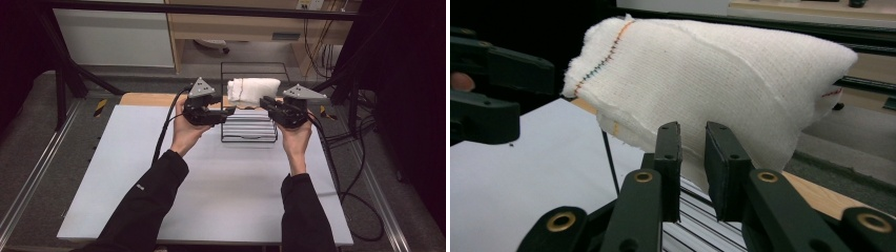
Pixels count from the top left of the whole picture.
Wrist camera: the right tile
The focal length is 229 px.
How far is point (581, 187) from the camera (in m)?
0.382
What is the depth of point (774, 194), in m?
0.060
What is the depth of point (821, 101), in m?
0.128
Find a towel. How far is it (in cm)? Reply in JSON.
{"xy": [713, 79], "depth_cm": 10.8}
